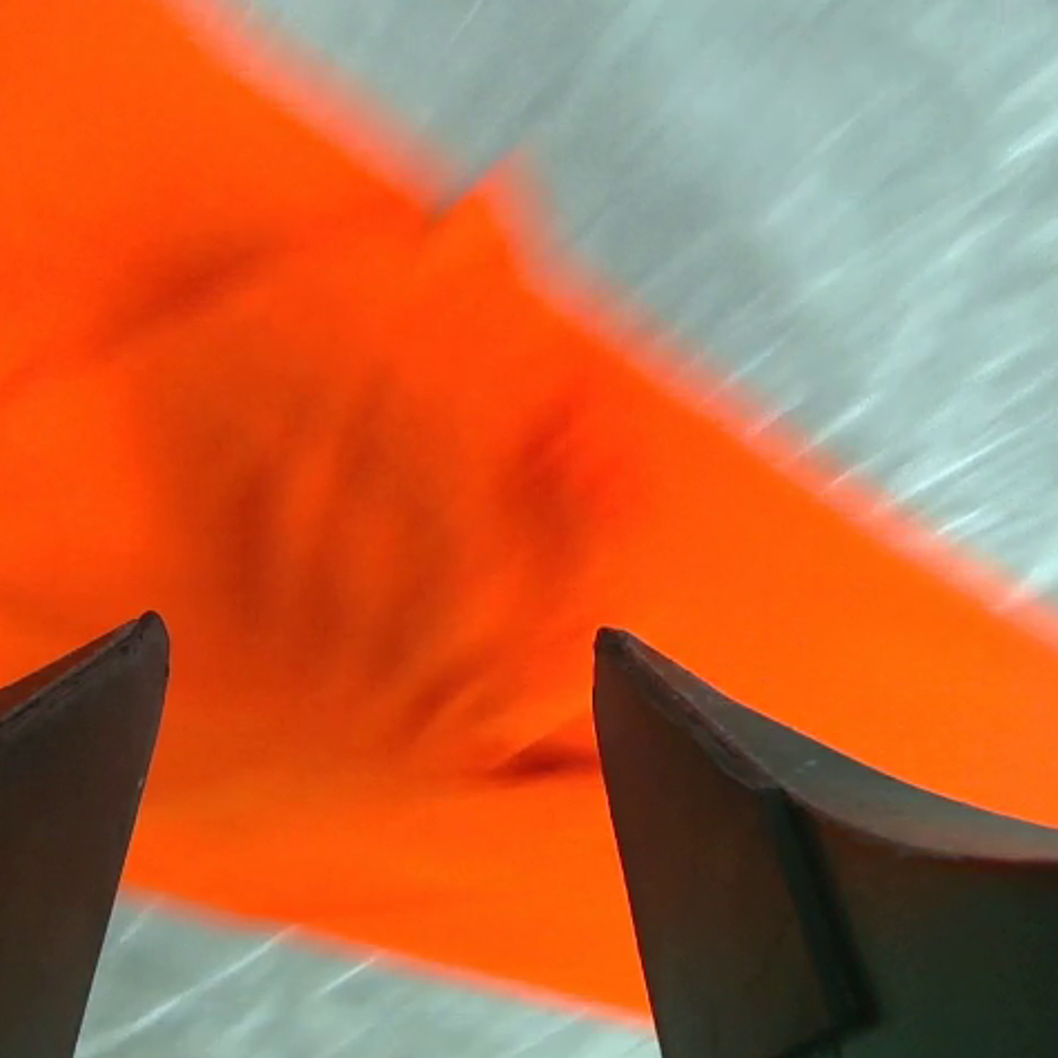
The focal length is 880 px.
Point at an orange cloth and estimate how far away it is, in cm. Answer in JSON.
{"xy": [159, 357], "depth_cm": 21.5}
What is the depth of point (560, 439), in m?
0.249
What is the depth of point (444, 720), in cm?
26.4
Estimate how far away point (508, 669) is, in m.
0.263
